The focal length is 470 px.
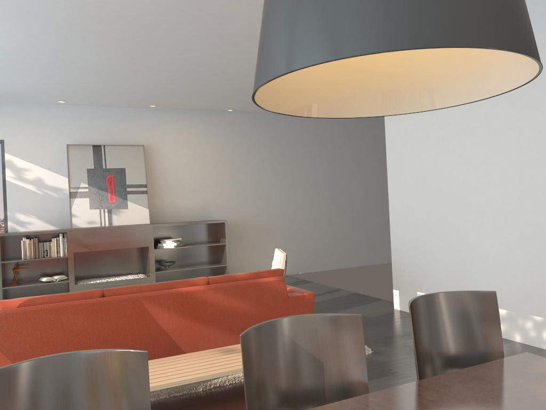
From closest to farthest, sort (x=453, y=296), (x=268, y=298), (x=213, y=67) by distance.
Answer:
(x=453, y=296) → (x=268, y=298) → (x=213, y=67)

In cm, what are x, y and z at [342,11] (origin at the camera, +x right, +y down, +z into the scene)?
(11, -30, 75)

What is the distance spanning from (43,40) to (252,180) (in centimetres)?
478

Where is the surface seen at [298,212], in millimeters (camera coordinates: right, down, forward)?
(513, 235, 9381)

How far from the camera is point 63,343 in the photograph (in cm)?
314

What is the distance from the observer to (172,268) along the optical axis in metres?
7.80

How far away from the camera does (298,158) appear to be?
942 centimetres

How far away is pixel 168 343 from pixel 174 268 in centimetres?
442

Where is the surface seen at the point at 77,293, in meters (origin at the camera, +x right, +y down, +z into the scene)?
(-1.34, 0.63, 3.23)

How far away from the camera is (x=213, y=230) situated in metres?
8.45

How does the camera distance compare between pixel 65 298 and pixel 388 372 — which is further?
pixel 388 372

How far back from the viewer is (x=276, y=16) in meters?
0.86

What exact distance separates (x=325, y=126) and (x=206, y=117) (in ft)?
8.31

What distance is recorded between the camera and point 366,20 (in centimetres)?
73

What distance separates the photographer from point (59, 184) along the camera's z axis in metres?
7.55

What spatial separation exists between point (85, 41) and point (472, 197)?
4261 mm

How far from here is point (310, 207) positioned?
9.49 meters

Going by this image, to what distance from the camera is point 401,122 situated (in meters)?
5.71

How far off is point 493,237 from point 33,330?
158 inches

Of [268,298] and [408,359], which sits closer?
[268,298]

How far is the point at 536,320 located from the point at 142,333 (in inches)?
133

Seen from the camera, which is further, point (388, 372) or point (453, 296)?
point (388, 372)

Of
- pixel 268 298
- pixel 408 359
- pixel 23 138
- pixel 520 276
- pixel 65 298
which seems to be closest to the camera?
pixel 65 298
